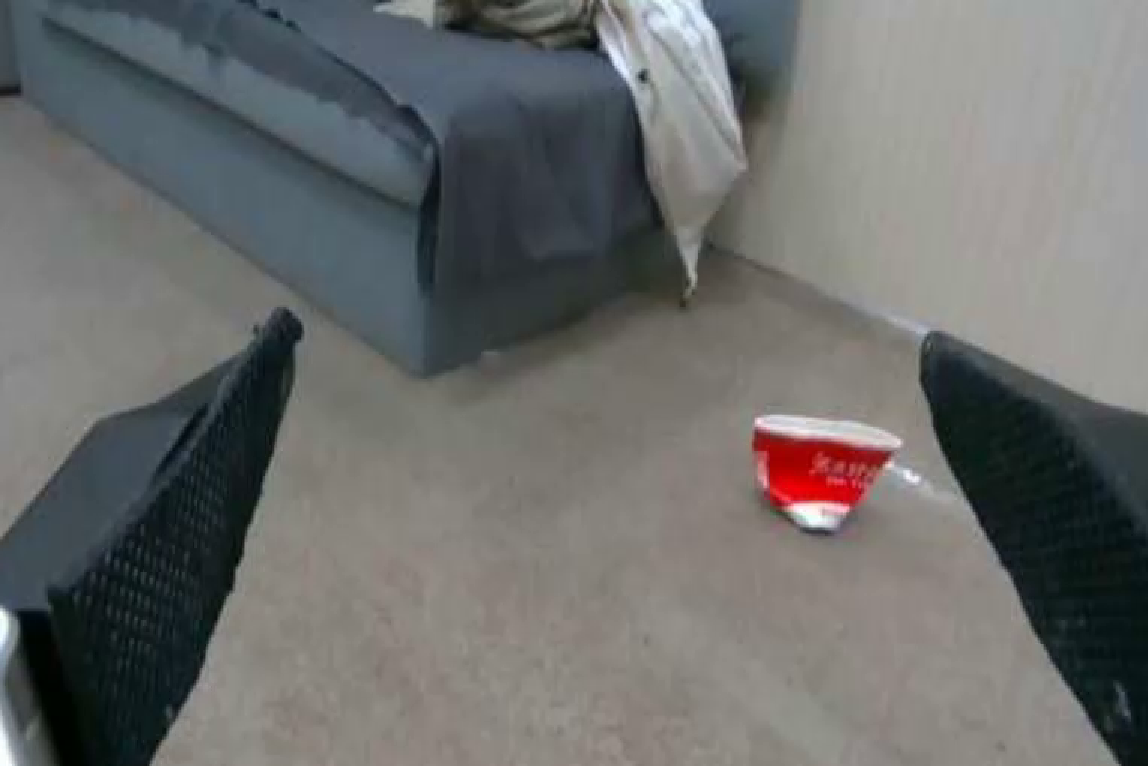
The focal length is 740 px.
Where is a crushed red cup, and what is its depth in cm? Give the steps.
Pixel: (820, 468)
Edges: (756, 468), (874, 480)
Size in the image = √((874 - 756)² + (480 - 468)²) = 119 px
Physical size ≈ 12.4 cm
Distance from the camera = focal length × physical size / size in the image = 740 × 12.4 / 119 = 77.1 cm
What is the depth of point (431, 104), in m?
0.776
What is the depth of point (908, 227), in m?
1.198
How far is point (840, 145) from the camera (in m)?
1.238
